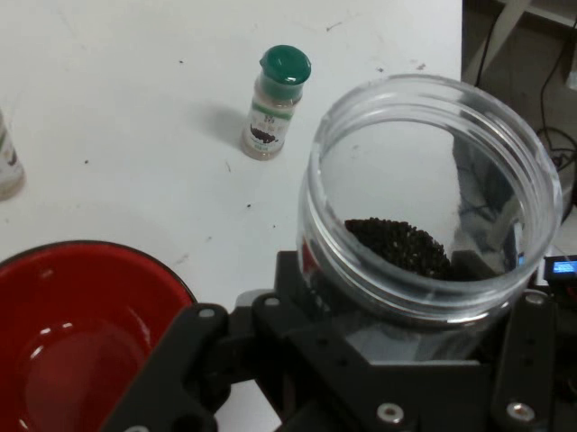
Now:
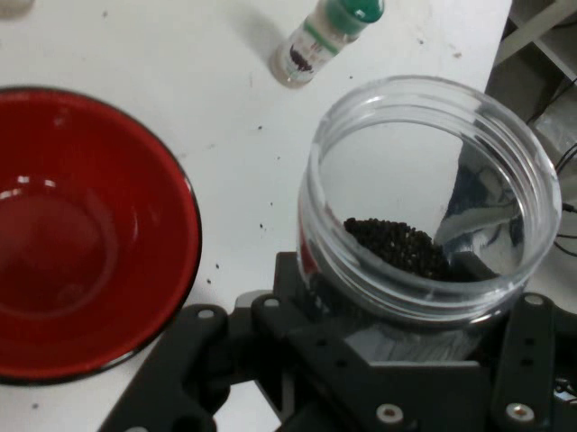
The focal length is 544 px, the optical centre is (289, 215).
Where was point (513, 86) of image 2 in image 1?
[527, 58]
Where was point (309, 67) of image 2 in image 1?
[272, 138]
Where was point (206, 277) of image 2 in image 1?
hidden
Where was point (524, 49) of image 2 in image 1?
[525, 18]
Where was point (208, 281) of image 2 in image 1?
hidden
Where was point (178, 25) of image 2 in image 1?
[148, 145]
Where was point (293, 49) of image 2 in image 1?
[252, 127]
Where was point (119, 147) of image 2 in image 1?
[114, 274]
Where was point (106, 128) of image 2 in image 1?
[97, 262]
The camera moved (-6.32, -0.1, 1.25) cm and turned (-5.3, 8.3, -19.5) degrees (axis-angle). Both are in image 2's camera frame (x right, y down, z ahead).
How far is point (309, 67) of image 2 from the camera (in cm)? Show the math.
Match in image 1: (272, 138)
Lens distortion: small
Without the rotation = (272, 138) rotated by (5.3, -8.3, 19.5) degrees = (229, 71)
Disparity in x = 229 − 309 = -80 px
Pixels from centre = 229 − 289 = -60 px
Depth = (focal length × move right − pixels from centre × move ahead) / disparity = (544 × (-6.32) − (-60) × 1.25) / (-80) = (-3438.08 − (-75)) / (-80) = -3363.08 / (-80) = 42.0 cm
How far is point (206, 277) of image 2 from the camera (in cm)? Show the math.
Match in image 1: hidden, so can't triangulate
Depth ≈ 37.0 cm
